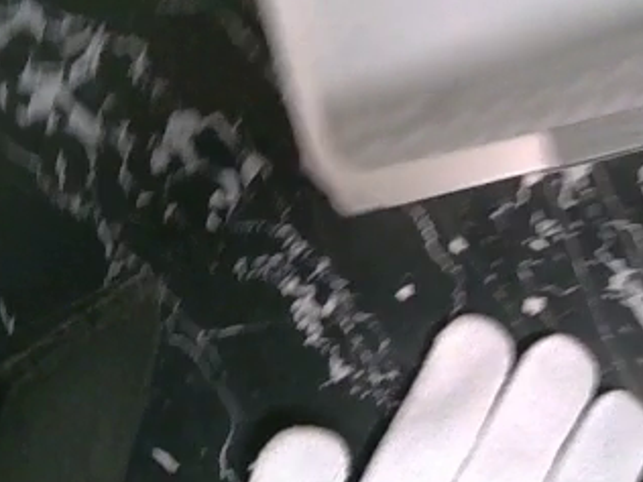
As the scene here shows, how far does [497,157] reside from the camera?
0.712ft

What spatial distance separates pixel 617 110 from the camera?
0.31m

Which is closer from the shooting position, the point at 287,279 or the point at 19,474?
the point at 19,474

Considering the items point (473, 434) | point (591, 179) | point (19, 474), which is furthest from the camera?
point (591, 179)

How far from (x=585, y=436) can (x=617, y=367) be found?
0.097ft

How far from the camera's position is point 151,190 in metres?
0.30

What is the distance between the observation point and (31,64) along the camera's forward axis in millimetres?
311

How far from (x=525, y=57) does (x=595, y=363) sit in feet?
0.40

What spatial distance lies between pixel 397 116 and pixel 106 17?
0.12 meters

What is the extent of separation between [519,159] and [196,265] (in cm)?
13.3

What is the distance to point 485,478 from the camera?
0.916 feet

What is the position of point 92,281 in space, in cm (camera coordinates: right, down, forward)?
(-8.2, 1.4, 29.8)

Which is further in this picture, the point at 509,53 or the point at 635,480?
the point at 509,53

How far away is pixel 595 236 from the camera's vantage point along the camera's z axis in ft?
0.98

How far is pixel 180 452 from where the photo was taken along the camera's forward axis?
28.9cm

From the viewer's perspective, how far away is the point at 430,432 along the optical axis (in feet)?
0.92

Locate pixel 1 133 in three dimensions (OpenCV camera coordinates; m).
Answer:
(-0.118, -0.040, 0.307)

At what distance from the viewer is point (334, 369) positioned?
293mm

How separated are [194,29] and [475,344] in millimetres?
161

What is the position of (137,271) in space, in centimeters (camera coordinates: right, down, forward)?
(-6.6, 1.1, 29.9)

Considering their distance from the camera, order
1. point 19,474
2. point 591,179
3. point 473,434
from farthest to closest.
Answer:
point 591,179
point 473,434
point 19,474

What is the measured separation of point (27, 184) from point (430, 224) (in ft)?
0.49

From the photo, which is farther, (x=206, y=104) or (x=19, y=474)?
(x=206, y=104)
